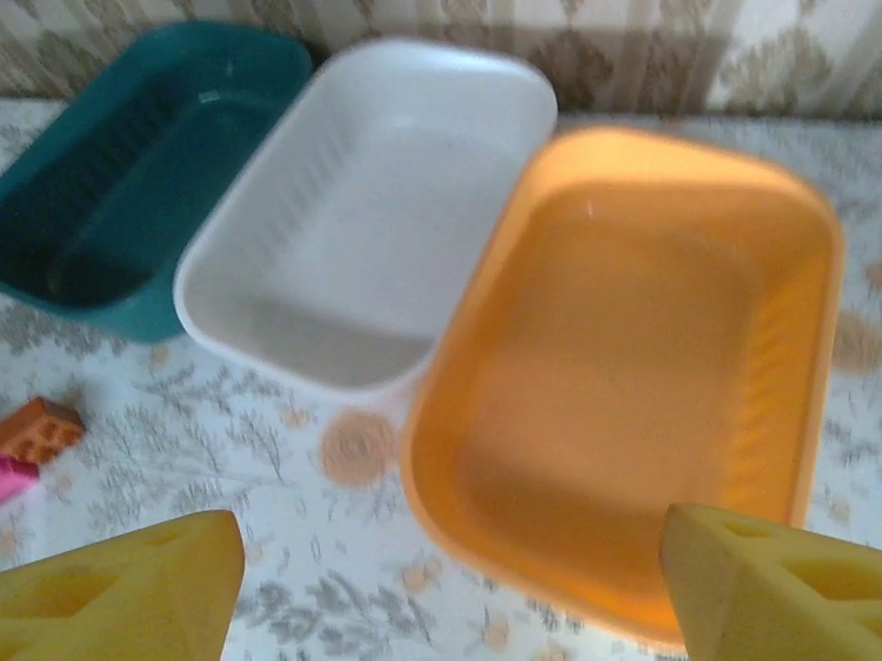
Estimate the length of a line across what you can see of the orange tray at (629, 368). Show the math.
Physical span ≈ 16.4 cm
Opposite edges: (464, 296), (814, 451)
Span in pixels = √((814 - 464)² + (451 - 296)²) = 383 px
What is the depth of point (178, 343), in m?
0.356
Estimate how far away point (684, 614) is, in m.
0.086
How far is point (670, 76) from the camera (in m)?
0.380
